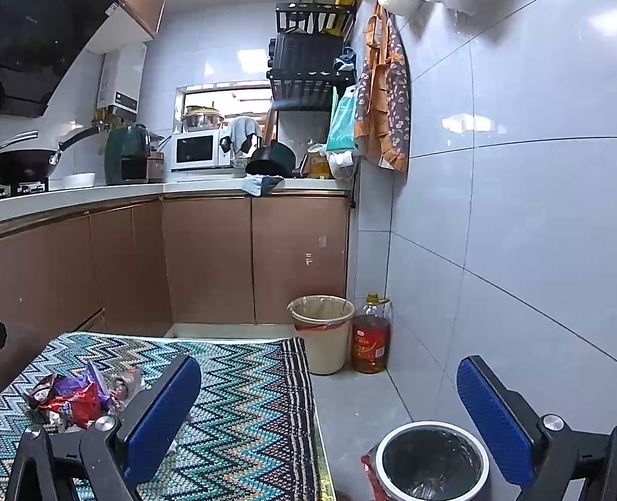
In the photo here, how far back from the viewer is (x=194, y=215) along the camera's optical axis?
1383 mm

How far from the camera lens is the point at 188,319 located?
4.922ft

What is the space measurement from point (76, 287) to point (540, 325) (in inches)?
44.13

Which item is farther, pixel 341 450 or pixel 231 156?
pixel 231 156

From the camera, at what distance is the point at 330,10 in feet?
3.84

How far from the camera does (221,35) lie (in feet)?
5.58

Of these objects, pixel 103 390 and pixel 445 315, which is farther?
pixel 445 315

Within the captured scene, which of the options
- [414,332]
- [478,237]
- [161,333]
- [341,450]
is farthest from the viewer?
[161,333]

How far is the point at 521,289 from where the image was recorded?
1.538 ft

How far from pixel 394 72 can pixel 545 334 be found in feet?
3.25

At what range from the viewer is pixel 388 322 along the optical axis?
4.068ft

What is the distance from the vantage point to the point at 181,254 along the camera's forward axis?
141.7 cm

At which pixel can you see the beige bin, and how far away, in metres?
(323,333), 1.173 metres

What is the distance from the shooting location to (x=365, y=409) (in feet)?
3.34

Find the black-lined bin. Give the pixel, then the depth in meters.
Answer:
[432,464], 0.576 meters

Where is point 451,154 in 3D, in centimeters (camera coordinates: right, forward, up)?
(38.2, 73.7, 26.7)

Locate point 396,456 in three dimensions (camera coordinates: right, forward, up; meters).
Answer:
(0.198, 0.573, -0.477)

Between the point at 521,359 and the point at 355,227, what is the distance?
93.1 cm

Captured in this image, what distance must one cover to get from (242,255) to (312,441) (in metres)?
1.16
